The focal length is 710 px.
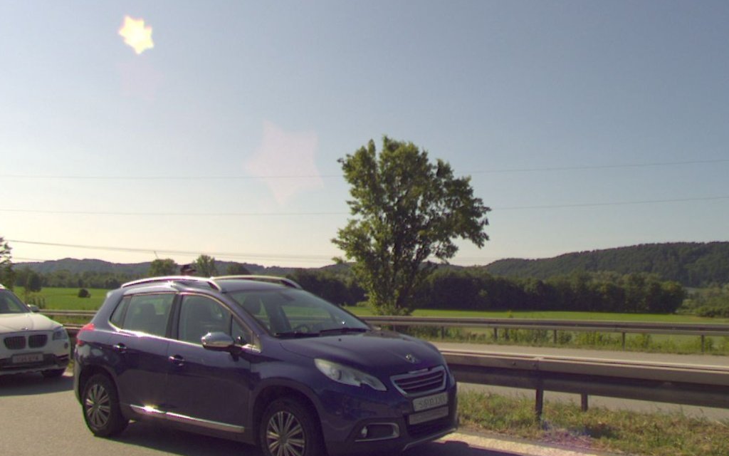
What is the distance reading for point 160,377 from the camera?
6.20m

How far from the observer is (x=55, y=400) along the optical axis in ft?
29.9

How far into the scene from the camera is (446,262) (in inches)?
1156

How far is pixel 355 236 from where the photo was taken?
2989 centimetres

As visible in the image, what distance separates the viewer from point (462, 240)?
109 feet

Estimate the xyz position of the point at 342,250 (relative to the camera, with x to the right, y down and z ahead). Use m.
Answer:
(-0.92, 0.91, 30.08)

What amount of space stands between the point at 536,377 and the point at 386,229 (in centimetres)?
2370

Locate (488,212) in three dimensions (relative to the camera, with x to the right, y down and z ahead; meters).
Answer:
(5.17, -0.61, 30.20)

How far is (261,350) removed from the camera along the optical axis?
555 cm

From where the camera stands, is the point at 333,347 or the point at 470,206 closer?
the point at 333,347

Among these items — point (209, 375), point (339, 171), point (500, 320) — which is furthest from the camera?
point (339, 171)

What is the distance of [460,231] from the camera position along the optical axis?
2967 centimetres

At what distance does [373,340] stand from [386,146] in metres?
26.5

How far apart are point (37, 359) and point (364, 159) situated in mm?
21113

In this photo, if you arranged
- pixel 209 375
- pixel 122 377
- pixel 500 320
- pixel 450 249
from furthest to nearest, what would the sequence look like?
1. pixel 450 249
2. pixel 500 320
3. pixel 122 377
4. pixel 209 375

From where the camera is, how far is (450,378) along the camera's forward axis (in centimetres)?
595

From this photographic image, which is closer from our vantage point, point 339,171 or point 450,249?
point 450,249

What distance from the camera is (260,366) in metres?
5.48

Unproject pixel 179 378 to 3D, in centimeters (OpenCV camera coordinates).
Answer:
(-160, 126, 600)

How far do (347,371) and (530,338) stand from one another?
816 inches

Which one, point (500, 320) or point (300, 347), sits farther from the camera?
point (500, 320)

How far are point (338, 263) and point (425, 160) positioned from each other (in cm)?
579

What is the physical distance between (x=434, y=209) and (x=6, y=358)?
23384 mm
